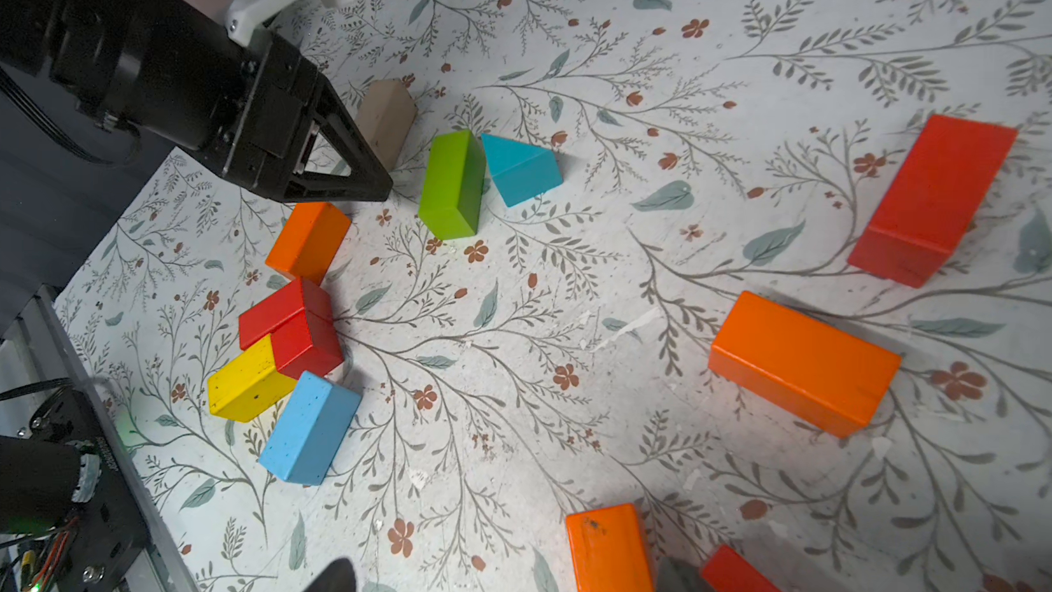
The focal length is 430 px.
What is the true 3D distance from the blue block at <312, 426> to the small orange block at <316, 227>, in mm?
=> approximately 143 millimeters
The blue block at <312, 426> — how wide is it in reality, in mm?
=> approximately 37 millimeters
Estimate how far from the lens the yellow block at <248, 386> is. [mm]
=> approximately 282 millimeters
